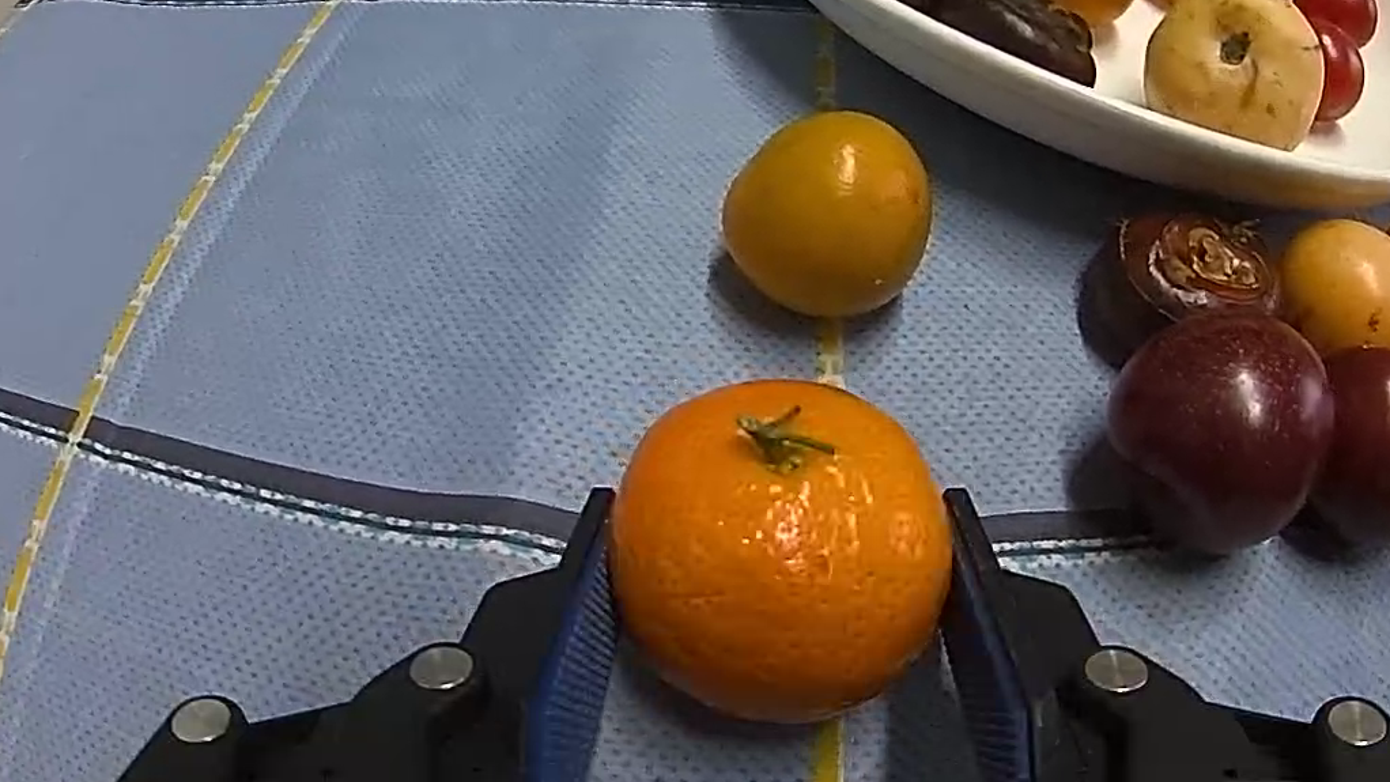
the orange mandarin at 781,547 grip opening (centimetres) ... 4.2
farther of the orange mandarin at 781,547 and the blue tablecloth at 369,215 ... blue tablecloth
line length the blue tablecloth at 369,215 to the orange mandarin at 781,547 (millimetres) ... 133
